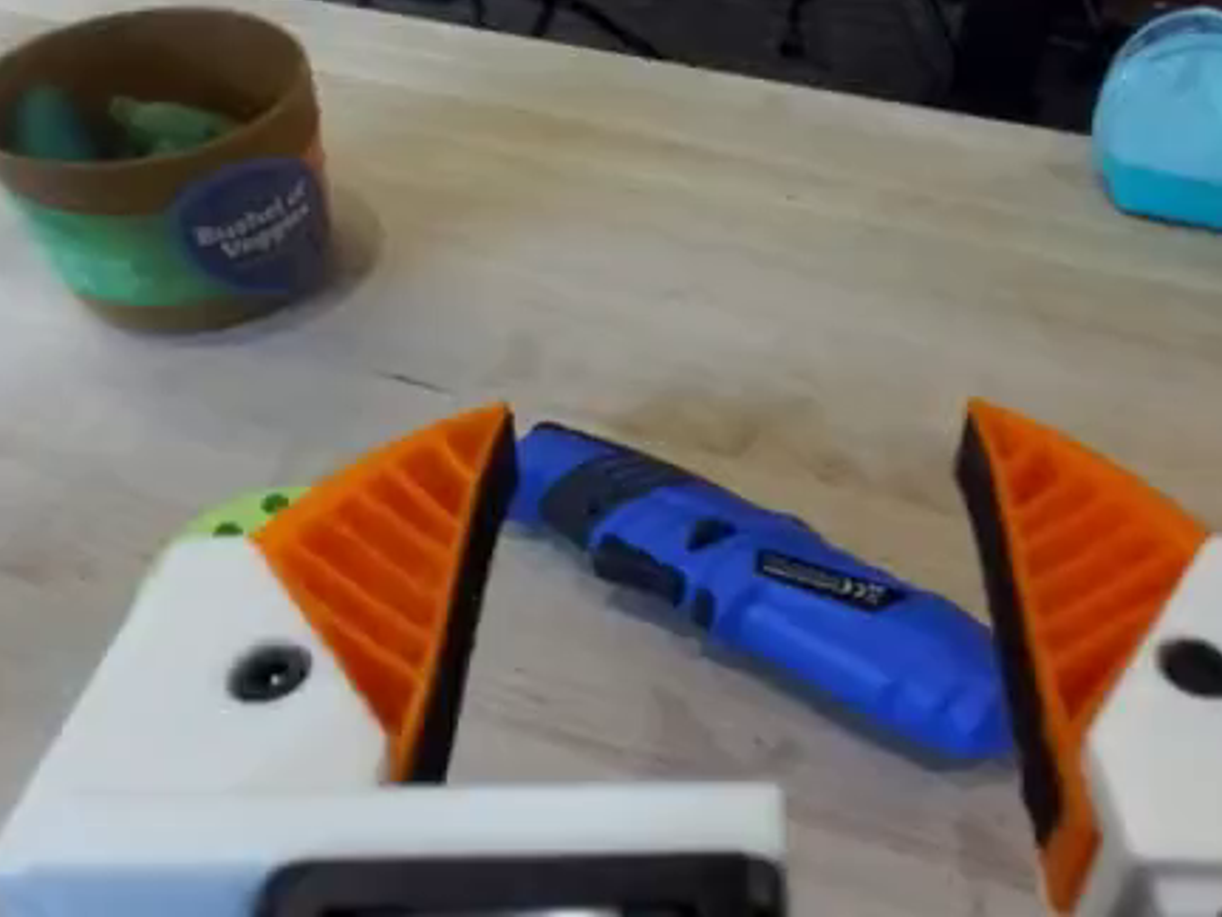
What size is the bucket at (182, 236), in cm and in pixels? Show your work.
Physical size ~ 16.2 cm
Edges: (120, 16), (183, 330)
Size in the image = sqrt((183 - 120)**2 + (330 - 16)**2) = 320 px
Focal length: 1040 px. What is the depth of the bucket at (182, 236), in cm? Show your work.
Depth = focal length * physical size / size in the image = 1040 * 16.2 / 320 = 52.6 cm
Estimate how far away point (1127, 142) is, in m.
0.593
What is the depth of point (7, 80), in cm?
49.1
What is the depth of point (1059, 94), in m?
2.017
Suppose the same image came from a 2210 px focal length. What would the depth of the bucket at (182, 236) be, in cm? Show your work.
Depth = focal length * physical size / size in the image = 2210 * 16.2 / 320 = 111.9 cm
